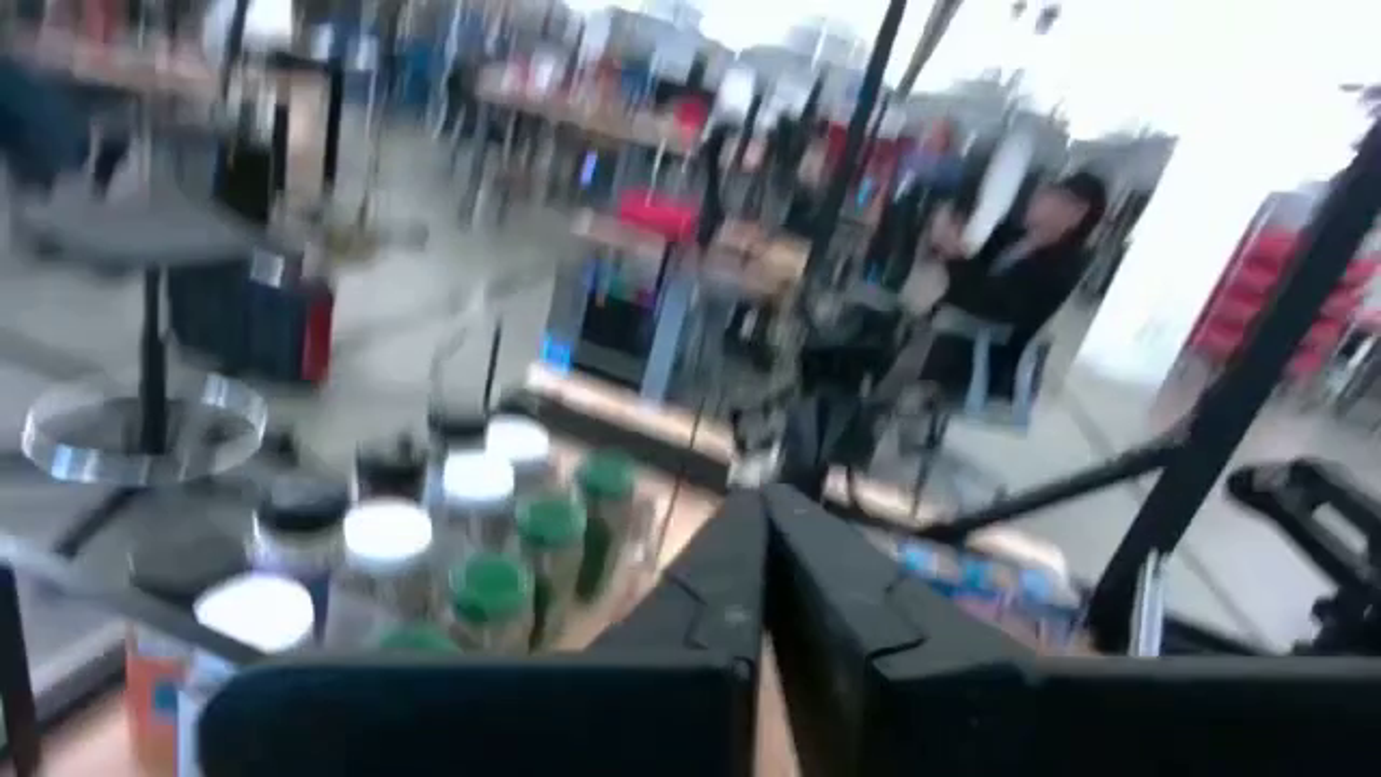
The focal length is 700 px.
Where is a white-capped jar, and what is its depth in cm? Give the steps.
Pixel: (380, 583)
Edges: (342, 569), (434, 583)
Span in pixels = √((434 − 342)² + (583 − 569)²) = 93 px
Physical span ≈ 4.6 cm
Distance from the camera = focal length × physical span / span in pixels = 700 × 4.6 / 93 = 34.6 cm
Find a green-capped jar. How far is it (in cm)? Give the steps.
Pixel: (607, 467)
Edges: (606, 452), (606, 588)
Span in pixels = 588 − 452 = 136 px
Physical span ≈ 10.4 cm
Distance from the camera = focal length × physical span / span in pixels = 700 × 10.4 / 136 = 53.5 cm
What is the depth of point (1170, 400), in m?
4.195
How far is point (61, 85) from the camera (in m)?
2.518
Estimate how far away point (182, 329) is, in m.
2.273
